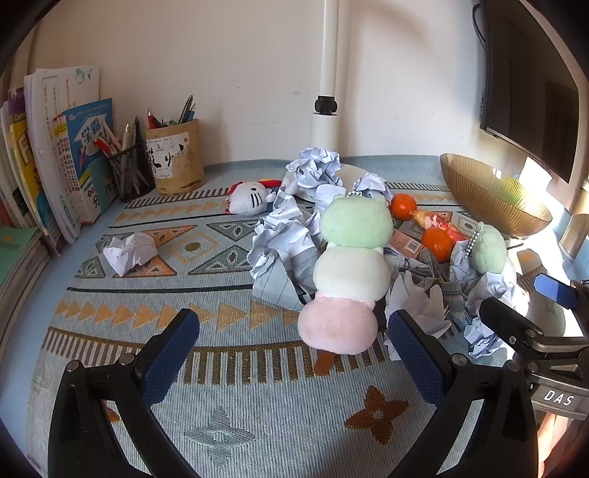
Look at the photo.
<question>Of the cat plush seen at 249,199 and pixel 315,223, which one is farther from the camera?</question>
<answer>The cat plush seen at 249,199</answer>
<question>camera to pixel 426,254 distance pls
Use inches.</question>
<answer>6.0in</answer>
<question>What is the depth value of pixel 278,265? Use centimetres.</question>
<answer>15.8cm</answer>
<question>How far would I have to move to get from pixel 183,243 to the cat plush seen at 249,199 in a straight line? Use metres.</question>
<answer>0.094m</answer>
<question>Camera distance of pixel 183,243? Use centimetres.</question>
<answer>24.5cm</answer>
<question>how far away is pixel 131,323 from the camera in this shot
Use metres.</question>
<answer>0.155m</answer>
